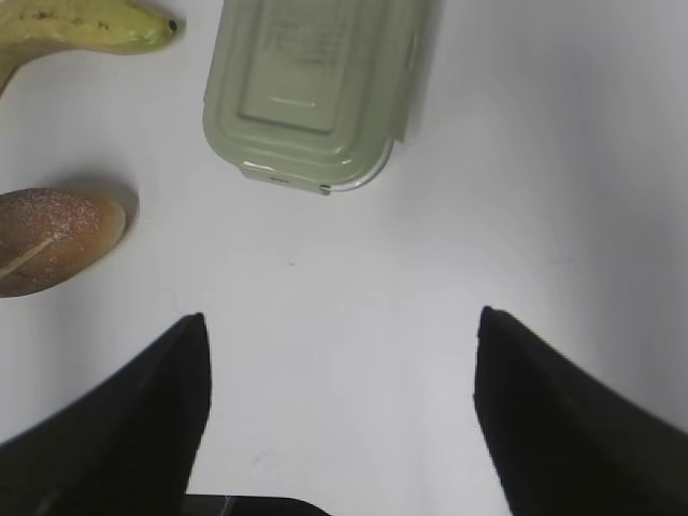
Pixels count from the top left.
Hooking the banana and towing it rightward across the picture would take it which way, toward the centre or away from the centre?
Toward the centre.
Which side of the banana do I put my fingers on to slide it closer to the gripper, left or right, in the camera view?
Left.
